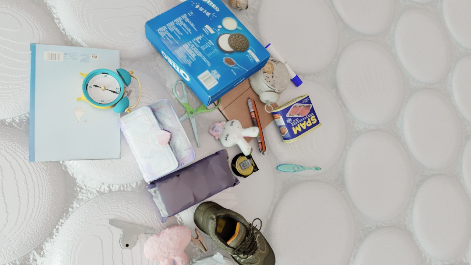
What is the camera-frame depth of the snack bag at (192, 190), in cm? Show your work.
Edge pixels: (155, 202), (230, 168)
Physical size across the line of sight: about 19.2 cm
Apparent size = sqrt((230 - 155)^2 + (202 - 168)^2) = 82 px
Focal length: about 340 px
Distance = focal length * physical size / apparent size = 340 * 19.2 / 82 = 79.6 cm
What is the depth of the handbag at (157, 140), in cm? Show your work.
Edge pixels: (140, 107), (171, 172)
Physical size across the line of sight: about 16.2 cm
Apparent size = sqrt((171 - 140)^2 + (172 - 107)^2) = 72 px
Distance = focal length * physical size / apparent size = 340 * 16.2 / 72 = 76.5 cm
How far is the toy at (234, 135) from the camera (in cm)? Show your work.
Edge pixels: (208, 130), (251, 147)
Physical size across the line of sight: about 11.3 cm
Apparent size = sqrt((251 - 208)^2 + (147 - 130)^2) = 46 px
Distance = focal length * physical size / apparent size = 340 * 11.3 / 46 = 83.5 cm
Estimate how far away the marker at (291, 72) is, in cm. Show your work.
Edge pixels: (267, 44), (300, 85)
Physical size across the line of sight: about 14.5 cm
Apparent size = sqrt((300 - 267)^2 + (85 - 44)^2) = 53 px
Distance = focal length * physical size / apparent size = 340 * 14.5 / 53 = 93.0 cm
